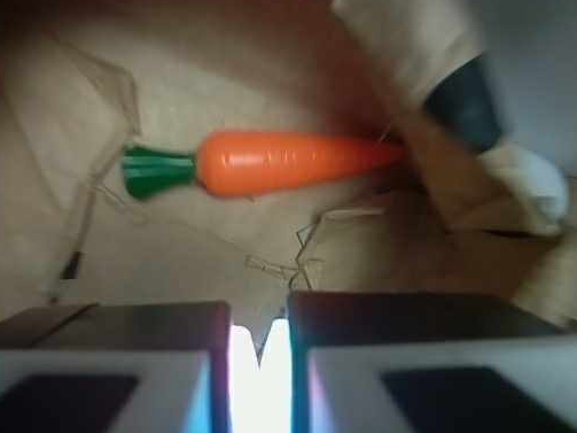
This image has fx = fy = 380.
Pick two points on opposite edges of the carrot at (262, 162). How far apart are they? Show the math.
Real span ≈ 13.3 cm
Edge pixels: (123, 166), (398, 159)
Span in the image = √((398 − 123)² + (166 − 159)²) = 275 px
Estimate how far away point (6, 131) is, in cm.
15.8
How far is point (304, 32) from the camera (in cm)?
17.0
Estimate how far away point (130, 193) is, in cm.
17.0
